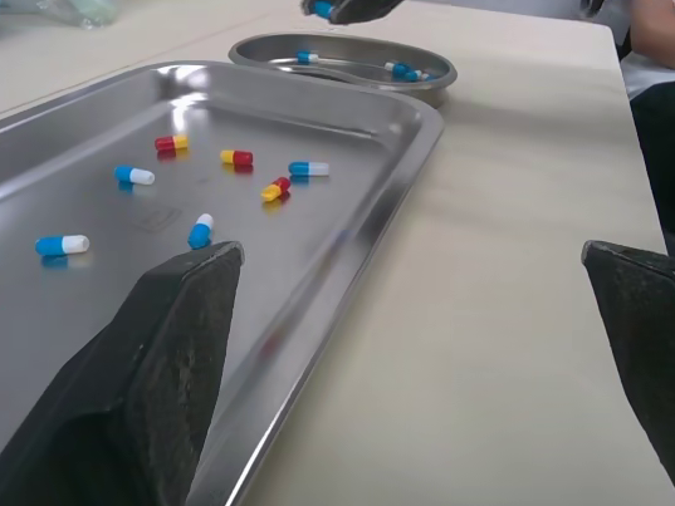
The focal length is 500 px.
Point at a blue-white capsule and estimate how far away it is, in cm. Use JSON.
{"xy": [123, 172], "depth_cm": 25.2}
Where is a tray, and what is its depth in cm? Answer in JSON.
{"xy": [352, 59], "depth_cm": 43.7}
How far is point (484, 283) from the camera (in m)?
0.204
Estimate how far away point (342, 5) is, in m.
0.234
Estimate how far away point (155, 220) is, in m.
0.228
